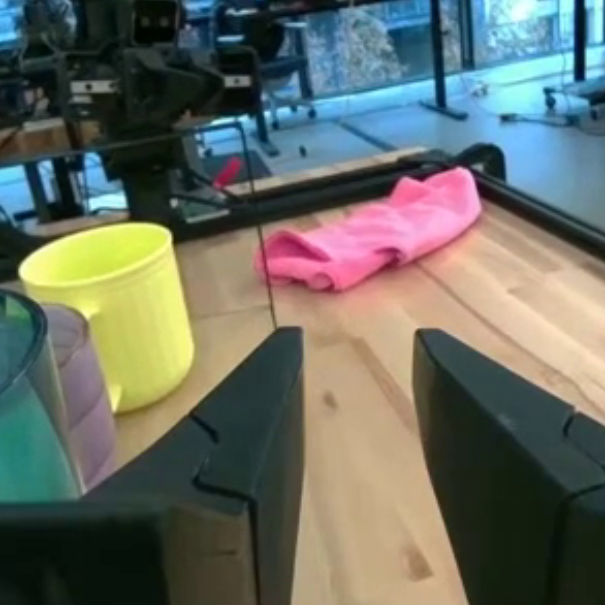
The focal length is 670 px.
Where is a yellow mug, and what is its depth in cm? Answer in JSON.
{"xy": [137, 329], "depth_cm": 37.1}
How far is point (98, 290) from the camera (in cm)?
35.3
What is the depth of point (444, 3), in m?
4.434
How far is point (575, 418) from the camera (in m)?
0.076
